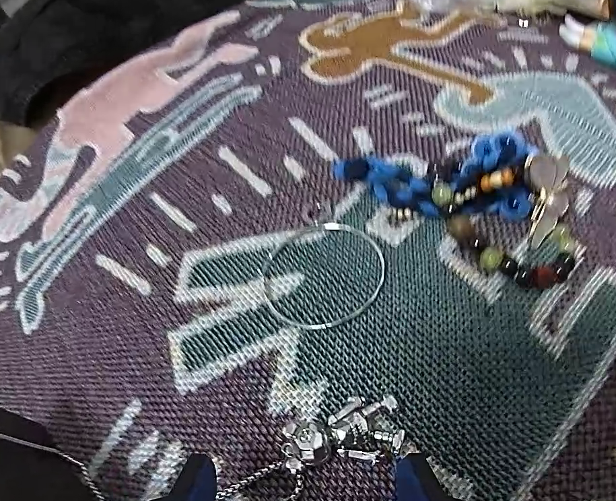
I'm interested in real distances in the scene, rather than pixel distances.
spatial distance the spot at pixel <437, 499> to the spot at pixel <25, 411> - 208 mm.
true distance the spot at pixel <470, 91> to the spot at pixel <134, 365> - 234 mm.
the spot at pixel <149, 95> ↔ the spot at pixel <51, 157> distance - 104 mm.
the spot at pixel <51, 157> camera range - 325 mm.
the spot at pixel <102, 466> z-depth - 141 mm.
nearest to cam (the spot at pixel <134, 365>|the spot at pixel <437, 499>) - The spot at pixel <437, 499>.
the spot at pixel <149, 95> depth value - 342 mm.
